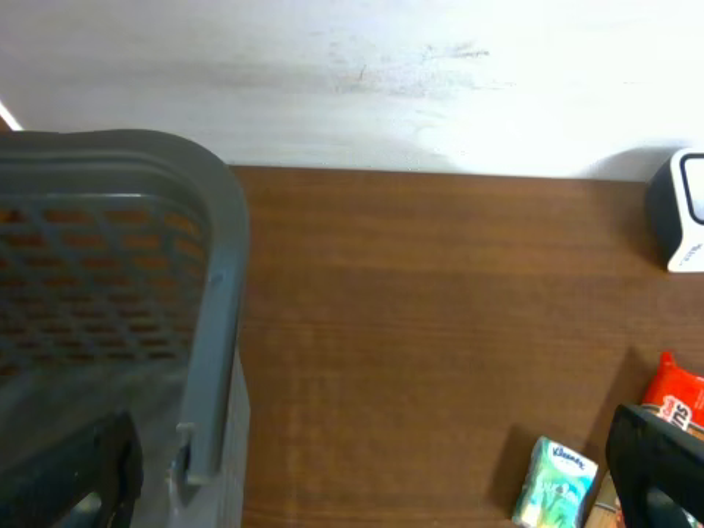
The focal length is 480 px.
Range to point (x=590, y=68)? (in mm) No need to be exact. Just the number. 479
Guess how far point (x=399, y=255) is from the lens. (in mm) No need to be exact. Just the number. 554
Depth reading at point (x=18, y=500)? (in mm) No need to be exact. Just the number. 67
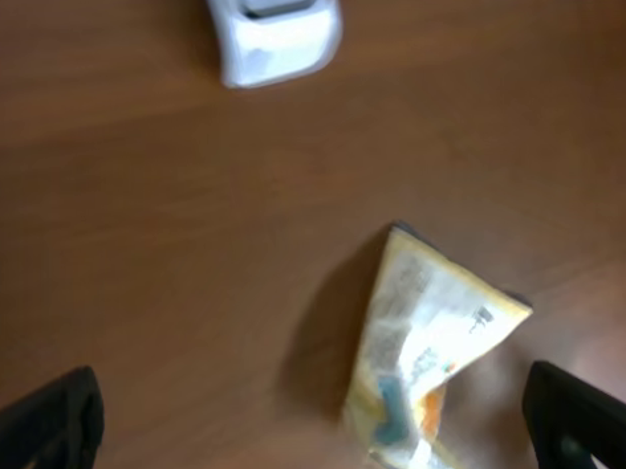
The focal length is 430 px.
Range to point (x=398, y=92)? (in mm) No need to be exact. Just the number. 420
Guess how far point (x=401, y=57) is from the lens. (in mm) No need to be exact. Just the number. 423
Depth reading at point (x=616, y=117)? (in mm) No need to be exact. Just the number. 504
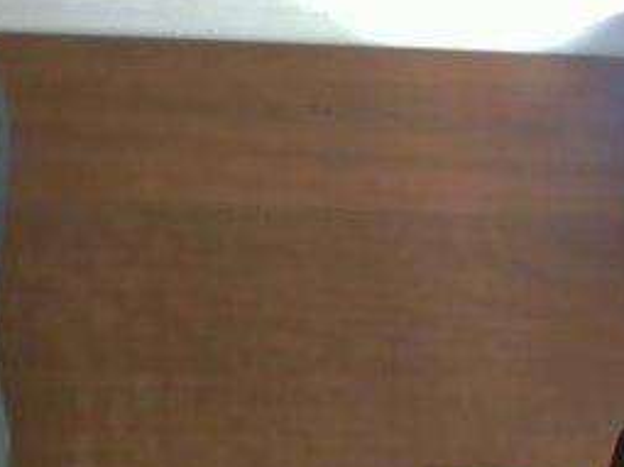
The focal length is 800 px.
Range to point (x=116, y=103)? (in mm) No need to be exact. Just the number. 572
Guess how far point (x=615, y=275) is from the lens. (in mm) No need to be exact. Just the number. 556
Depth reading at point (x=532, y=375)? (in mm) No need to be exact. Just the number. 512
